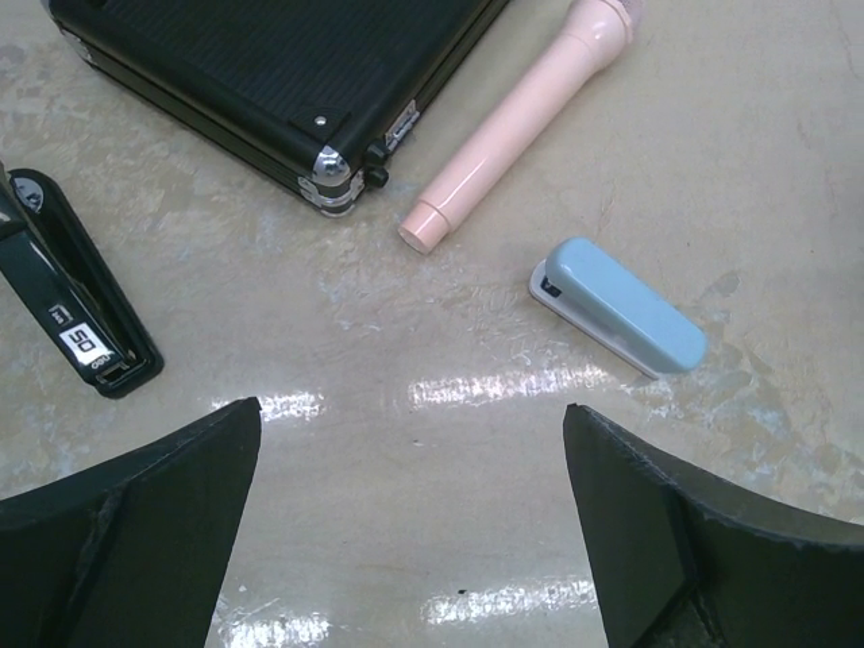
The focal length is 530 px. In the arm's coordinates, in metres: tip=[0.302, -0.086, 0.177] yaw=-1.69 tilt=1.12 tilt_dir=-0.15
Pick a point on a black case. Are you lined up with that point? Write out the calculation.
Black case: at (311, 88)
Where the gripper would land if lowered straight down: (406, 448)
Offset right in the image ≈ -0.057 m
Offset up in the image ≈ 0.188 m
Image right, in the arm's axes = (cos(yaw), sin(yaw)) = (cos(-1.69), sin(-1.69)) = (-0.119, -0.993)
Image up, in the arm's axes = (-sin(yaw), cos(yaw)) = (0.993, -0.119)
Move = offset right × image right + offset up × image up = -0.057 × (-0.119, -0.993) + 0.188 × (0.993, -0.119) = (0.193, 0.034) m
New position = tip + move = (0.302, -0.086) + (0.193, 0.034) = (0.495, -0.052) m
Distance to move = √(0.193² + 0.034²) = 0.196 m
Lined up (within 0.02 m)? 0.196 ≥ 0.02, so no
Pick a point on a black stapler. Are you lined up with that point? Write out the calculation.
Black stapler: at (51, 263)
Where the gripper would land if lowered straight down: (406, 448)
Offset right in the image ≈ -0.184 m
Offset up in the image ≈ 0.088 m
Image right, in the arm's axes = (cos(yaw), sin(yaw)) = (cos(-1.69), sin(-1.69)) = (-0.119, -0.993)
Image up, in the arm's axes = (-sin(yaw), cos(yaw)) = (0.993, -0.119)
Move = offset right × image right + offset up × image up = -0.184 × (-0.119, -0.993) + 0.088 × (0.993, -0.119) = (0.109, 0.172) m
New position = tip + move = (0.302, -0.086) + (0.109, 0.172) = (0.411, 0.086) m
Distance to move = √(0.109² + 0.172²) = 0.204 m
Lined up (within 0.02 m)? 0.204 ≥ 0.02, so no
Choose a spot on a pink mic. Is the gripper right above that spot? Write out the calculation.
Pink mic: at (598, 30)
Where the gripper would land if lowered straight down: (406, 448)
Offset right in the image ≈ 0.119 m
Offset up in the image ≈ 0.262 m
Image right, in the arm's axes = (cos(yaw), sin(yaw)) = (cos(-1.69), sin(-1.69)) = (-0.119, -0.993)
Image up, in the arm's axes = (-sin(yaw), cos(yaw)) = (0.993, -0.119)
Move = offset right × image right + offset up × image up = 0.119 × (-0.119, -0.993) + 0.262 × (0.993, -0.119) = (0.246, -0.149) m
New position = tip + move = (0.302, -0.086) + (0.246, -0.149) = (0.548, -0.235) m
Distance to move = √(0.246² + (-0.149)²) = 0.288 m
Lined up (within 0.02 m)? 0.288 ≥ 0.02, so no
